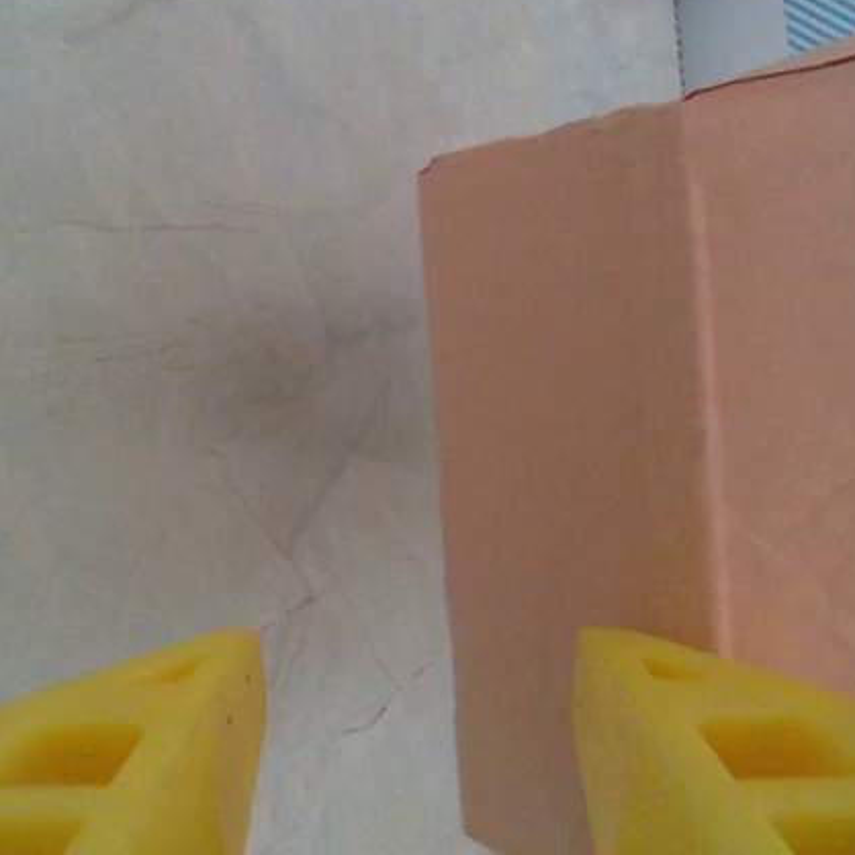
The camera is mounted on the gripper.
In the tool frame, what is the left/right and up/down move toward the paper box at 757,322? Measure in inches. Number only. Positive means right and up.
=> [1.7, 1.3]
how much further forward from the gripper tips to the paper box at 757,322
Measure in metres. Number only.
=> 0.028
